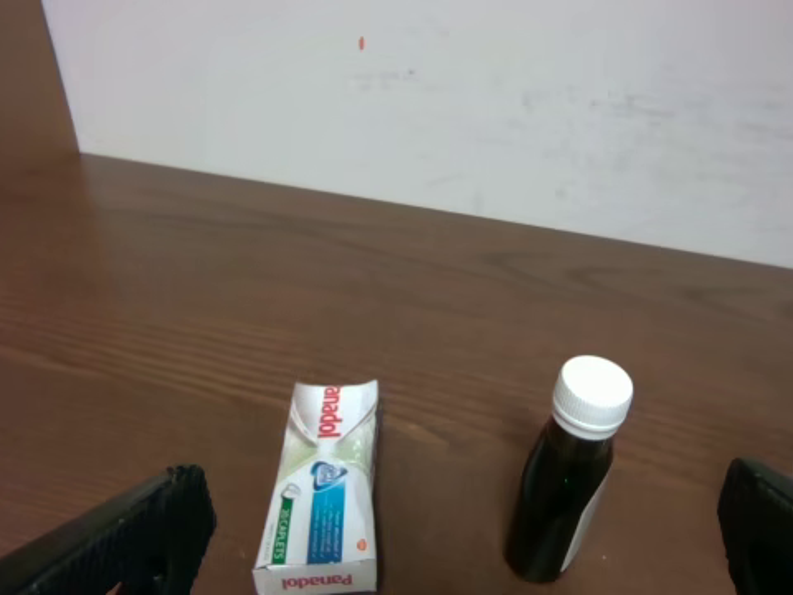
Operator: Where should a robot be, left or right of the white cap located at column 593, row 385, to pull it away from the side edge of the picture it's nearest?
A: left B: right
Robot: A
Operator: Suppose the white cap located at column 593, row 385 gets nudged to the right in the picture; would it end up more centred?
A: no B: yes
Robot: A
